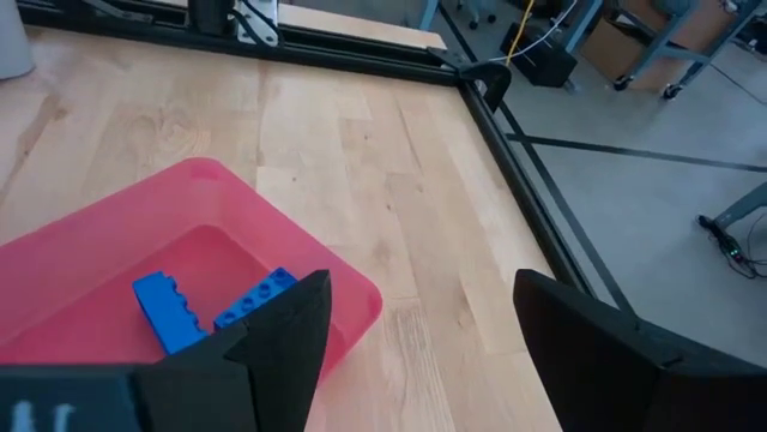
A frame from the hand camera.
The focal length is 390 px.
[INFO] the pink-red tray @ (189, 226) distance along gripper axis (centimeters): 20.0
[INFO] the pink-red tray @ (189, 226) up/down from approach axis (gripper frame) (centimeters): 6.2 down
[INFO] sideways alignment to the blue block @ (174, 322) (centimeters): 14.3 left
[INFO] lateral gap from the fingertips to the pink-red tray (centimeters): 17.3 left
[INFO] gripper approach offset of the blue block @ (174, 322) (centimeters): 10.7
